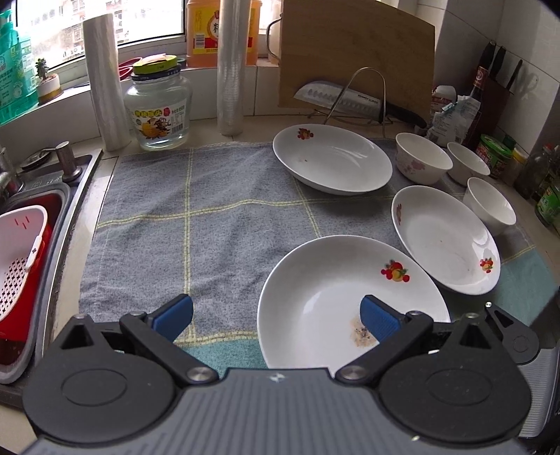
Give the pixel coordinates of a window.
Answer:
[143,20]

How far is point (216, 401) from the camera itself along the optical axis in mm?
50

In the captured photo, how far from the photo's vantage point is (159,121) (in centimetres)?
34.7

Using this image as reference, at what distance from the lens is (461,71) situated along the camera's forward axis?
47.4cm

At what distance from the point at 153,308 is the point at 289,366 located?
13.3 cm

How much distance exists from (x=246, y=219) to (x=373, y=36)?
42.9cm

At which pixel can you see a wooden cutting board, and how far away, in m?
(357, 52), 0.379 m

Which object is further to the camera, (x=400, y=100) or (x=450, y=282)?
(x=400, y=100)

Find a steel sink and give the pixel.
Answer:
(52, 195)

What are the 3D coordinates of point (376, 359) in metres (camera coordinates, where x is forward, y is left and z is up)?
(0.066, -0.029, -0.036)

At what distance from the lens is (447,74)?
0.48 meters

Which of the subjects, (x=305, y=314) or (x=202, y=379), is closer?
(x=202, y=379)

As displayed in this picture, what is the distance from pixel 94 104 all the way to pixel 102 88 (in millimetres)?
35

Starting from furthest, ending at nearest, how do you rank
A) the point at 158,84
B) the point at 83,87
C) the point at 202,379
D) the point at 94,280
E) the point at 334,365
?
the point at 83,87 → the point at 158,84 → the point at 94,280 → the point at 334,365 → the point at 202,379

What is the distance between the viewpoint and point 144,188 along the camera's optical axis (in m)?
0.32

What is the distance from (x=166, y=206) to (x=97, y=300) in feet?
0.47

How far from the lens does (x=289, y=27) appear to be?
335 millimetres

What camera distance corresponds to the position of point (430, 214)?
338 mm

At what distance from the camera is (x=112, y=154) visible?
0.38 m

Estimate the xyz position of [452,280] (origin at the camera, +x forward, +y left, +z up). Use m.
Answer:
(0.266, -0.216, -0.055)
